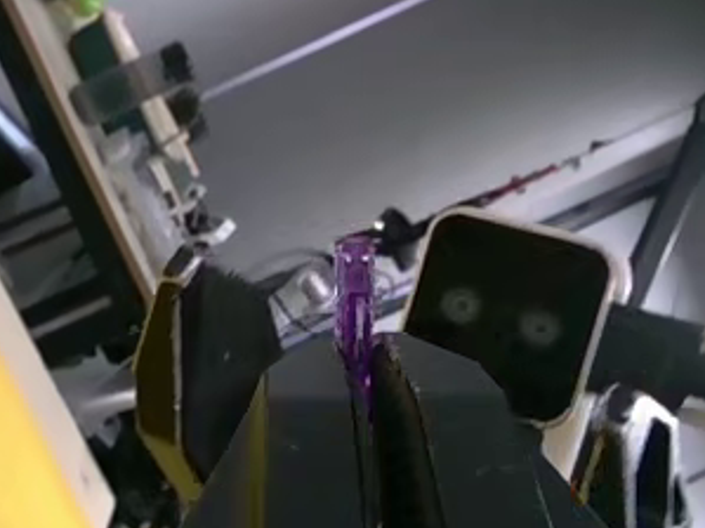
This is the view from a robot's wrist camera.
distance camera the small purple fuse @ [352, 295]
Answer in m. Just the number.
0.099
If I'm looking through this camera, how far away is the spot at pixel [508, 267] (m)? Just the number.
0.214
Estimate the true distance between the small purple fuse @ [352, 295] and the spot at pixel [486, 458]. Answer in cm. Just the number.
3.1
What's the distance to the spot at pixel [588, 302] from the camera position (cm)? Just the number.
20.9
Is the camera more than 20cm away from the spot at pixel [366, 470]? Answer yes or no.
no
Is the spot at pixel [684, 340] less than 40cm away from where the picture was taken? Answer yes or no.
yes
